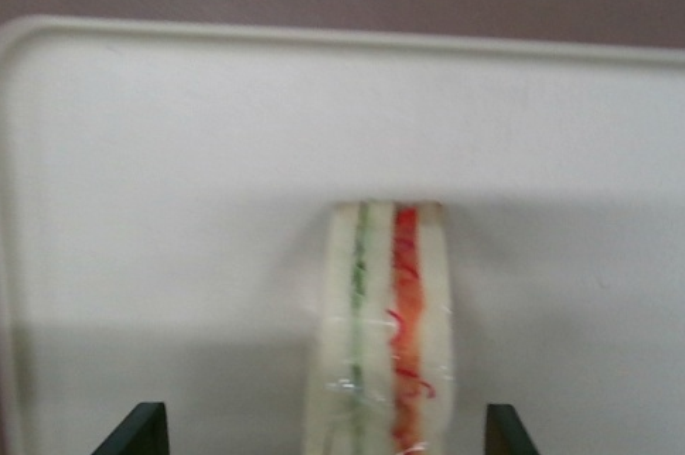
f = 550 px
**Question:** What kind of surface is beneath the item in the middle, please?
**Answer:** It is resting on a pale, off-white tray with a raised rim.

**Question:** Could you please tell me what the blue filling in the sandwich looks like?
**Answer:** There is no blue filling; the visible fillings are green and reddish-orange.

**Question:** Which way to the smooth cream tray at <128, 173> from the tool tip, left or right?
**Answer:** For the smooth cream tray at <128, 173>, it's left.

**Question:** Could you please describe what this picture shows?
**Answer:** A wrapped sandwich with green and reddish-orange fillings sits on a pale tray, with two dark gripper tips visible at the bottom edge.

**Question:** Determine the axial distance between the fingertips and the smooth cream tray at <128, 173>. A rough figure will do.
**Answer:** 9 cm along the approach axis.

